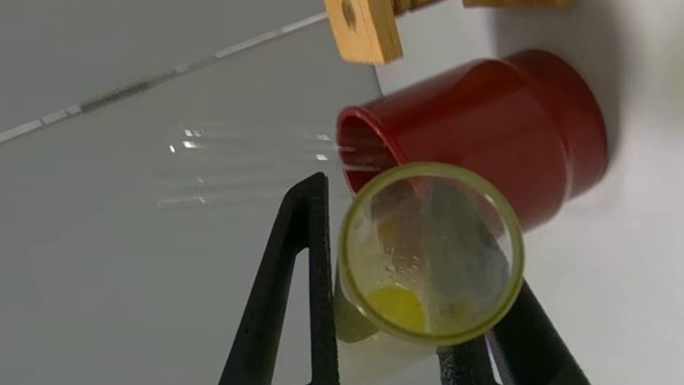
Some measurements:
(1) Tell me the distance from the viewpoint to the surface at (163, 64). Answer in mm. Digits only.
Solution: 396
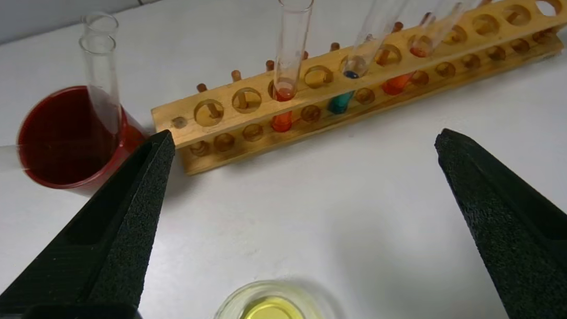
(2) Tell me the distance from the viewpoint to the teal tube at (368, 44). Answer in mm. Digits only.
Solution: 239
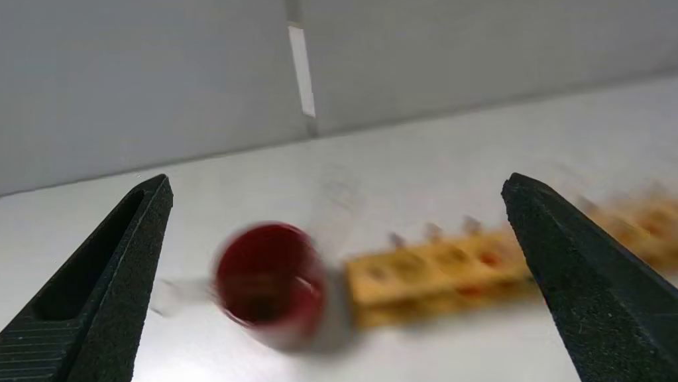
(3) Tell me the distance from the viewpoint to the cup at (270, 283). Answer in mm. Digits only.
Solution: 373
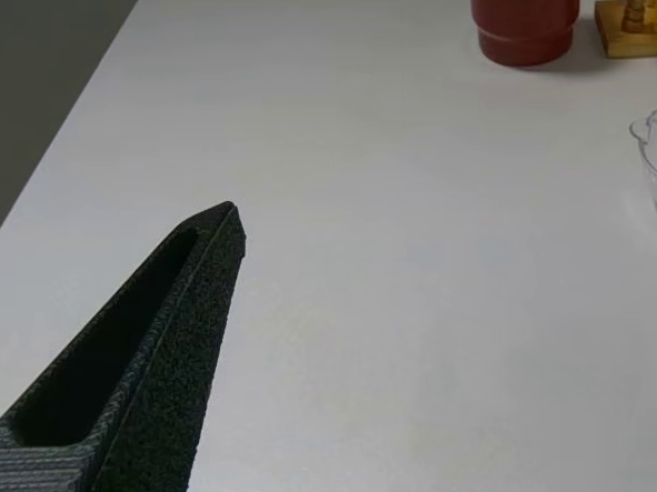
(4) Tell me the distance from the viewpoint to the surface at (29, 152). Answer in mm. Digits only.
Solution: 955
